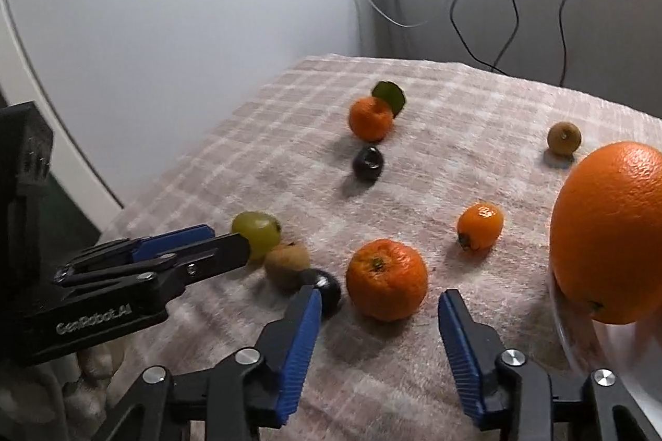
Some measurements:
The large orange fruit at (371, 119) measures 0.037 m across.
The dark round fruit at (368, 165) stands 0.016 m high.
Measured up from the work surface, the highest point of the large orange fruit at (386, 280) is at 0.032 m.
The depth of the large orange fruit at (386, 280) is 0.139 m.
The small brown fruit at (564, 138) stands 0.022 m high.
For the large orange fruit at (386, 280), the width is 0.038 m.
